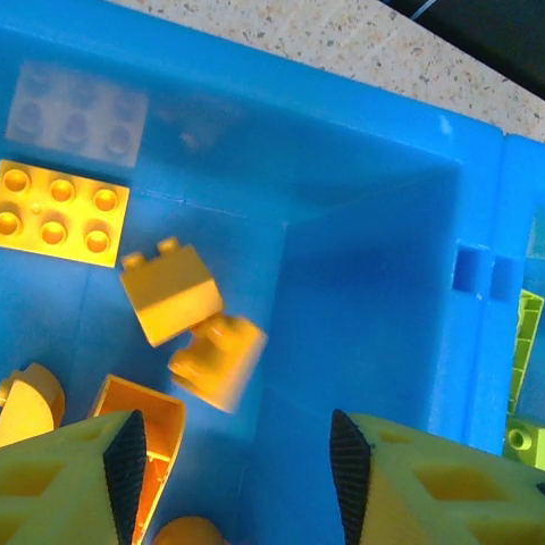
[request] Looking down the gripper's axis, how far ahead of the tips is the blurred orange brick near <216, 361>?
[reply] 57 mm in the pointing direction.
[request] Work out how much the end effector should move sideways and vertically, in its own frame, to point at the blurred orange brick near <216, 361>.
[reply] Move 8 mm left and 26 mm down.
